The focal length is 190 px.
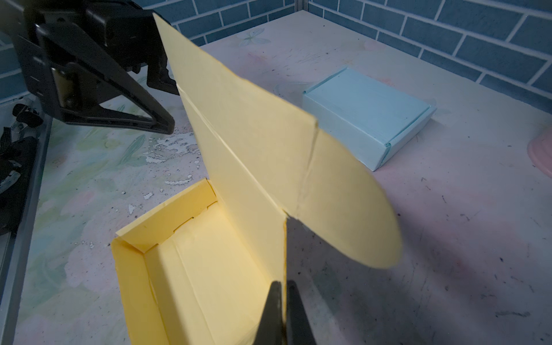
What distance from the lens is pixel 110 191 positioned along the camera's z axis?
28.5cm

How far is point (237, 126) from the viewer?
0.08 meters

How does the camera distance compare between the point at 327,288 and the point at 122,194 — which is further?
the point at 122,194

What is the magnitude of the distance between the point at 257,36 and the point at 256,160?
0.60 metres

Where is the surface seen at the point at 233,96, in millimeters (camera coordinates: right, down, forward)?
(-17, -28, 69)

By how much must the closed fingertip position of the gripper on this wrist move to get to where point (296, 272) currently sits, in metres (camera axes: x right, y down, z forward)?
(0.018, 0.040, 0.109)

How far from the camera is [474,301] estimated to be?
0.582 ft

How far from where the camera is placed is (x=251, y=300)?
192 millimetres

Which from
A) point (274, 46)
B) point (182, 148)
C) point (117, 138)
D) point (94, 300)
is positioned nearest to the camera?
point (94, 300)

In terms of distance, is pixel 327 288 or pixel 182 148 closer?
pixel 327 288

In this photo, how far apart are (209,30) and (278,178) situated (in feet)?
2.28

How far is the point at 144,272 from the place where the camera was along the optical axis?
0.21 meters

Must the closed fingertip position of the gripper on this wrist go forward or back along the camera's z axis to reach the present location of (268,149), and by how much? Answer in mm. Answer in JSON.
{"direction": "back", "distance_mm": 27}

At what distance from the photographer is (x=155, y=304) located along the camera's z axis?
0.19 metres

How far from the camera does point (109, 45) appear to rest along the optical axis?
0.16 meters

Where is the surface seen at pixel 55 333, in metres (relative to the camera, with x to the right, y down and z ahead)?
(-0.224, 0.141, 0.192)

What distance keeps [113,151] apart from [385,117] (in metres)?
0.43

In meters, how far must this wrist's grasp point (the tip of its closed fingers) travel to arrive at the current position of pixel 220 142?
0.08

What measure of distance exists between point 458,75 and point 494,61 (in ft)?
0.16

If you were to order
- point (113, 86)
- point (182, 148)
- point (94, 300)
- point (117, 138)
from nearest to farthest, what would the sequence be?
point (113, 86), point (94, 300), point (182, 148), point (117, 138)

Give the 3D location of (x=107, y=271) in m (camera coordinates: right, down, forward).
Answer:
(-0.197, 0.097, 0.221)

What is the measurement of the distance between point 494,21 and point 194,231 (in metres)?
0.56

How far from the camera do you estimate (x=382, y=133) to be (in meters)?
0.24

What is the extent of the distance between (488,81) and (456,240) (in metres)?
0.34

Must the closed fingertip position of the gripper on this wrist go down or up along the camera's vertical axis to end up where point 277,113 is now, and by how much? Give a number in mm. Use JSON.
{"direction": "up", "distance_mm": 68}

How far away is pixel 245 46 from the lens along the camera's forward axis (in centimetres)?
52.0

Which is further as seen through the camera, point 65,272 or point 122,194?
point 122,194
